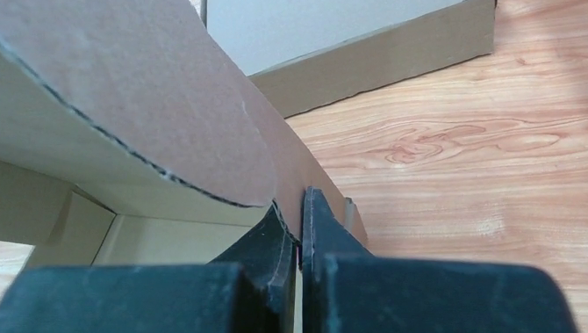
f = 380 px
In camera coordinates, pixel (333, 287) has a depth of 34 millimeters.
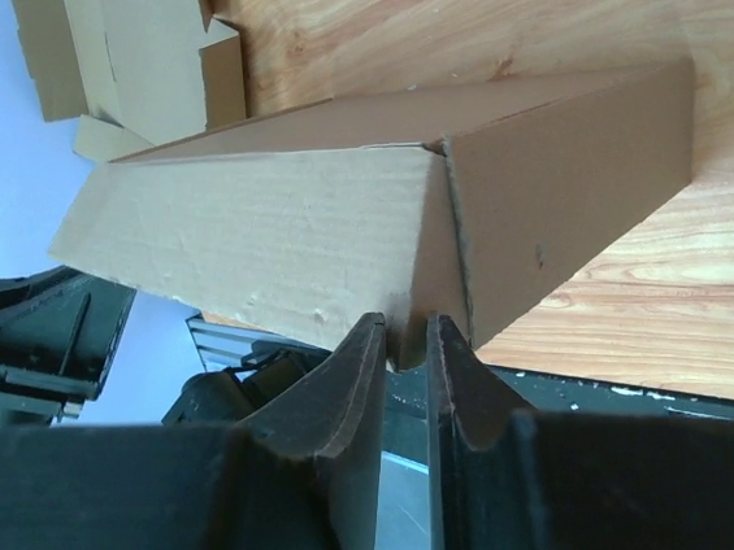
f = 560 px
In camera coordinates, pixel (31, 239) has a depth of 746 millimeters.
